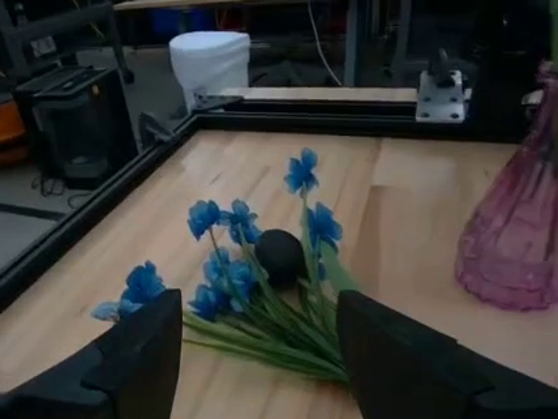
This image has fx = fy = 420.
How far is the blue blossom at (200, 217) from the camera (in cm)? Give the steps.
Real size ≈ 2.4 cm
Edge pixels: (190, 227), (215, 205)
Size in the image = √((215 − 190)² + (227 − 205)²) = 33 px
Depth = focal length × real size / size in the image = 420 × 2.4 / 33 = 30.5 cm
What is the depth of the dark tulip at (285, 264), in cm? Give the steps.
Real size ≈ 4.4 cm
Edge pixels: (268, 230), (295, 284)
Size in the image = √((295 − 268)² + (284 − 230)²) = 60 px
Depth = focal length × real size / size in the image = 420 × 4.4 / 60 = 30.8 cm
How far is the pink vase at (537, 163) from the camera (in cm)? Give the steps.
Real size ≈ 14.3 cm
Edge pixels: (507, 309), (556, 72)
Size in the image = √((556 − 507)² + (309 − 72)²) = 242 px
Depth = focal length × real size / size in the image = 420 × 14.3 / 242 = 24.8 cm
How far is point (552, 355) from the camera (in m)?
0.24
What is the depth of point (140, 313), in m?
0.09
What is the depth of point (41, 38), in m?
3.05
